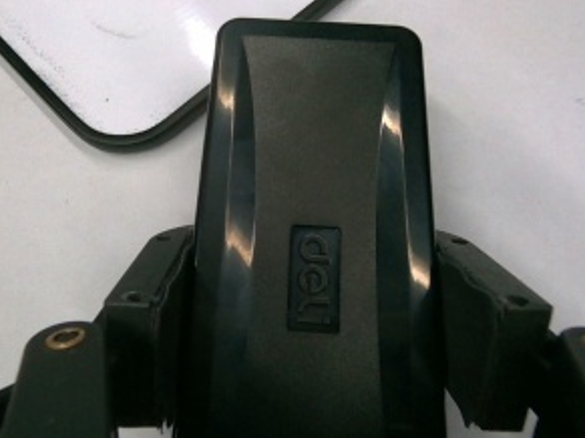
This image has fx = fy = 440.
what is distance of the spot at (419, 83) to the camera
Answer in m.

Depth: 0.089 metres.

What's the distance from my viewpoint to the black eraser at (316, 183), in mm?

82 millimetres.

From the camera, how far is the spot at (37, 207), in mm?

114 millimetres, roughly.

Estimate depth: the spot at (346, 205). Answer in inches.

Estimated at 3.2 inches.

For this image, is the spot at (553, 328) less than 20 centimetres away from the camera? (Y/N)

Y

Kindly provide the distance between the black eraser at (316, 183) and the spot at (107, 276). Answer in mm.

Roughly 62 millimetres in a straight line.

